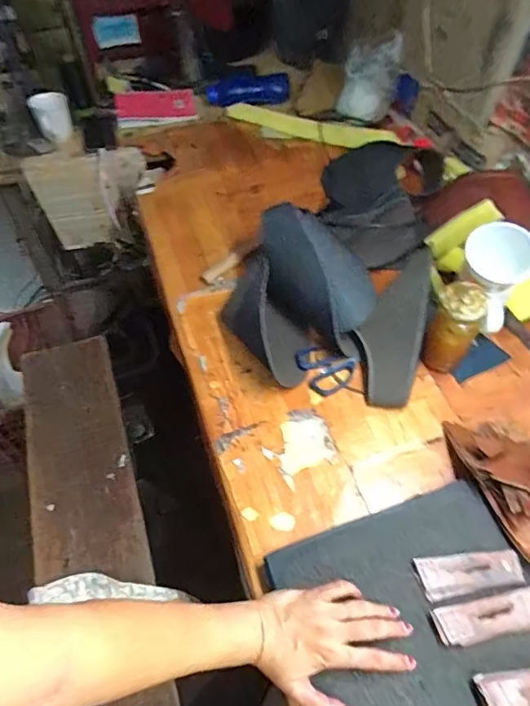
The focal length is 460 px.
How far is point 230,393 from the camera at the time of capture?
27.23 inches

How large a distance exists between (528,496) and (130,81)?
1413mm

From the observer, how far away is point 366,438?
649mm

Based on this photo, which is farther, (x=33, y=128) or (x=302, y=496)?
(x=33, y=128)

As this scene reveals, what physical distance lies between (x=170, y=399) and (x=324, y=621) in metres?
0.927

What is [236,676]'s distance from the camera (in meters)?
0.971

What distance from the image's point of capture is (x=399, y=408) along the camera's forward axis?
67.3 cm

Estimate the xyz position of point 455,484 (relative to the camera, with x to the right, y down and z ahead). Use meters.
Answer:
(0.238, 0.164, 0.579)

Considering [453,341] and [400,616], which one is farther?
[453,341]

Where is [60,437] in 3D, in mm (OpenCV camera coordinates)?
(-429, 177, 975)

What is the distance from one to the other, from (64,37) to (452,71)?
0.987 metres

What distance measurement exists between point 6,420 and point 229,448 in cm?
82.1

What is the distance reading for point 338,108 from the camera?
1154 mm

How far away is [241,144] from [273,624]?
1.043 metres

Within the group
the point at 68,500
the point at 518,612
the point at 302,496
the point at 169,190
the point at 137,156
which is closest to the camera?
the point at 518,612

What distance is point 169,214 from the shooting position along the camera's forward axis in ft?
2.992

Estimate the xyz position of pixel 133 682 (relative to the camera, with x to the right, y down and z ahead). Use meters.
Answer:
(-0.098, 0.244, 0.344)

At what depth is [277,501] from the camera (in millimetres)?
602

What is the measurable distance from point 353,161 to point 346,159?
17mm

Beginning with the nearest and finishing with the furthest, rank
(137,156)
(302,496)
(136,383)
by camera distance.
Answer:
(302,496) < (137,156) < (136,383)

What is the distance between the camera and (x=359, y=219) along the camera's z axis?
785 mm

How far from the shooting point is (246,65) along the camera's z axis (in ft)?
4.270

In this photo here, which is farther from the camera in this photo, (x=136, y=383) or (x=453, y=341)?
(x=136, y=383)
